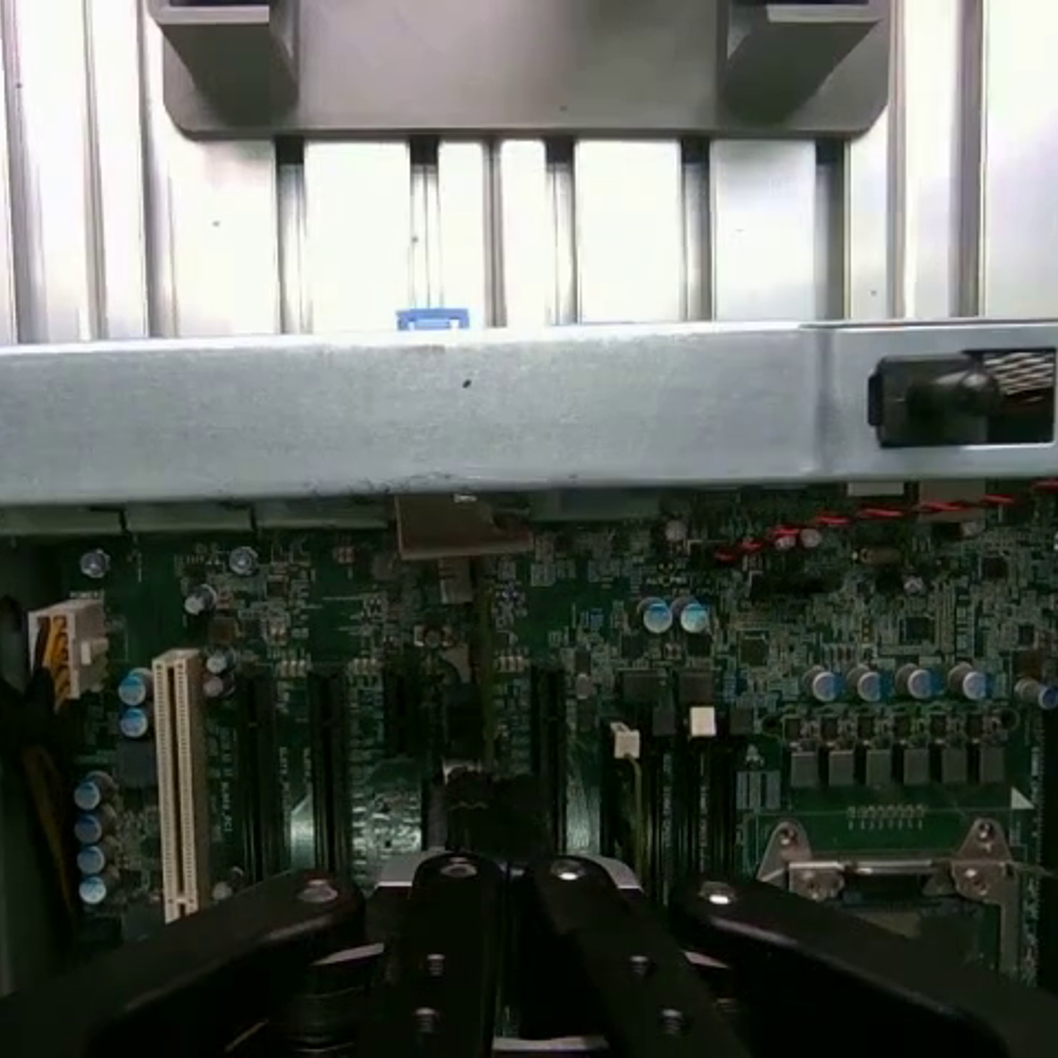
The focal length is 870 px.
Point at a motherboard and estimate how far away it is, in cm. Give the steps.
Location: (794, 688)
Endpoints: (78, 756), (1043, 730)
Apparent size = √((1043 - 78)² + (756 - 730)²) = 965 px
Real size ≈ 27.8 cm
Depth = focal length × real size / apparent size = 870 × 27.8 / 965 = 25.1 cm
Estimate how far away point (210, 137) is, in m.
0.261
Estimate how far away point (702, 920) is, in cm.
9.8
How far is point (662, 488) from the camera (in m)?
0.093
